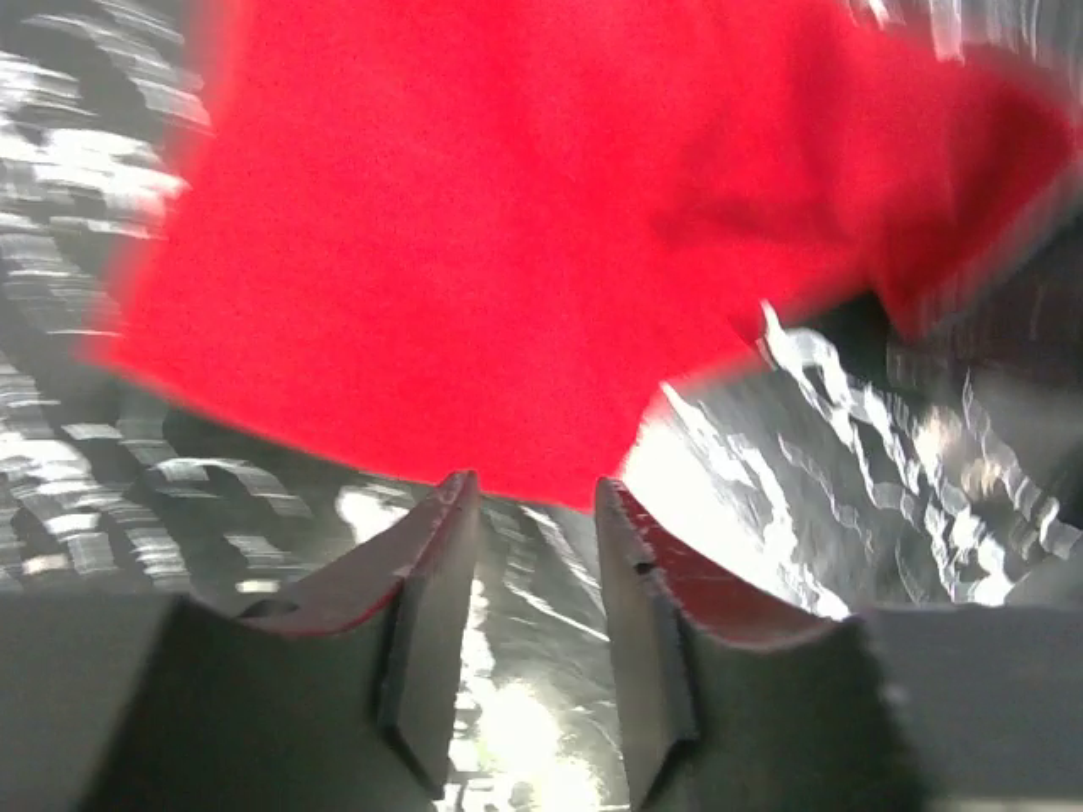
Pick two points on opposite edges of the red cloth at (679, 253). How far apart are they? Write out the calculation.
True size ≈ 30.1 cm
Endpoints: (149, 253), (982, 253)
Apparent size = 982 - 149 = 833 px
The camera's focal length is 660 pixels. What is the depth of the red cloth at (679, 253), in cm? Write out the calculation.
Distance from the camera = focal length × true size / apparent size = 660 × 30.1 / 833 = 23.8 cm
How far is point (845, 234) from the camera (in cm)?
24.8
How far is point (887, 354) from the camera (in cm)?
27.0
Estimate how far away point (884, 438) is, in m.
0.271
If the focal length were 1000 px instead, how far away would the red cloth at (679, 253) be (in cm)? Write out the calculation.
Distance from the camera = focal length × true size / apparent size = 1000 × 30.1 / 833 = 36.1 cm
